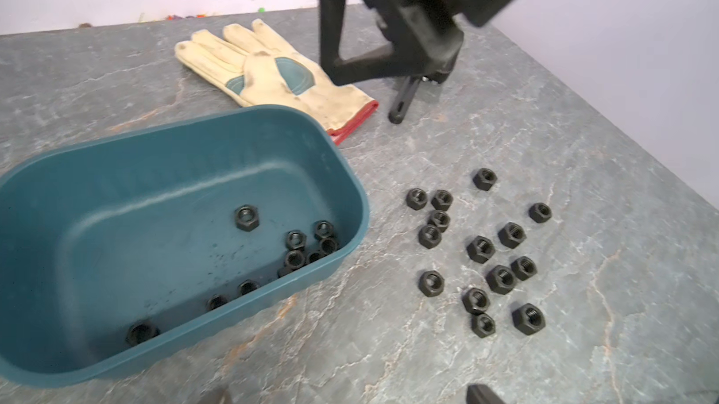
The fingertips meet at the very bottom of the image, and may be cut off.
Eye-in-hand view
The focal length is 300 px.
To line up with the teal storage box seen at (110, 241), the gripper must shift left.
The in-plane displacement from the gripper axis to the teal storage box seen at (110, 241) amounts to 20 centimetres left and 3 centimetres down.
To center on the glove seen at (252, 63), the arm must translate left.
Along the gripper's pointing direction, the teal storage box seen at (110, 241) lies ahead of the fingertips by 16 centimetres.
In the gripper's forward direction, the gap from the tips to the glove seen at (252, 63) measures 37 centimetres.
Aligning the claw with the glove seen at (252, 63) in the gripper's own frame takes 12 centimetres left and 10 centimetres up.
